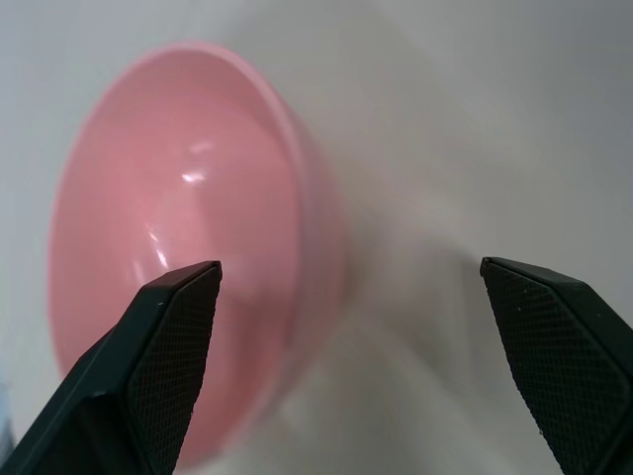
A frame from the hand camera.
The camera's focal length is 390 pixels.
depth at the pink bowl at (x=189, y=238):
17.8 centimeters
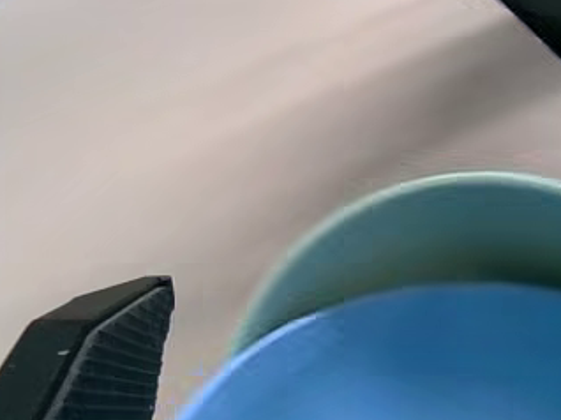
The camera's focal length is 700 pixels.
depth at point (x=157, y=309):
9.8 centimeters
